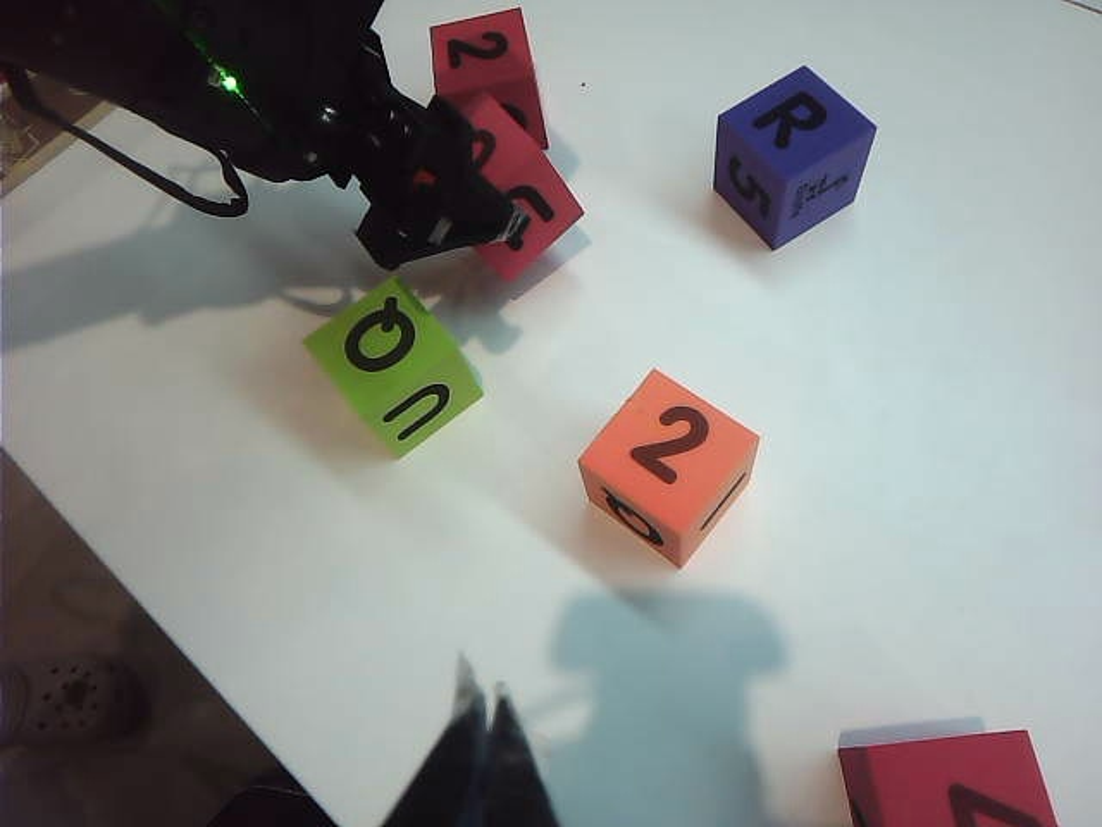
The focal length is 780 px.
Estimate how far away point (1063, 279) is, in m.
0.364
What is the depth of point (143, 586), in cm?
36.2
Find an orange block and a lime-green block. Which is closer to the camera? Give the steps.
Orange block: at (667, 466), depth ≈ 29.9 cm
Lime-green block: at (400, 369), depth ≈ 33.2 cm
Depths: 29.9 < 33.2
Closer: orange block
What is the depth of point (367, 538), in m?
0.356
